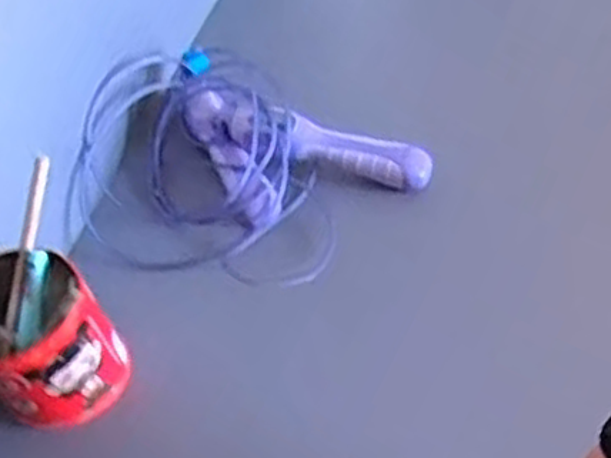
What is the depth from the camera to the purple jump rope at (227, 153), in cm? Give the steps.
Edges: (71, 171), (432, 171)
True size parallel to the image plane ≈ 27.8 cm
Size in the image = 432 - 71 = 361 px
Focal length ≈ 910 px
Depth = focal length * true size / size in the image = 910 * 27.8 / 361 = 70.1 cm
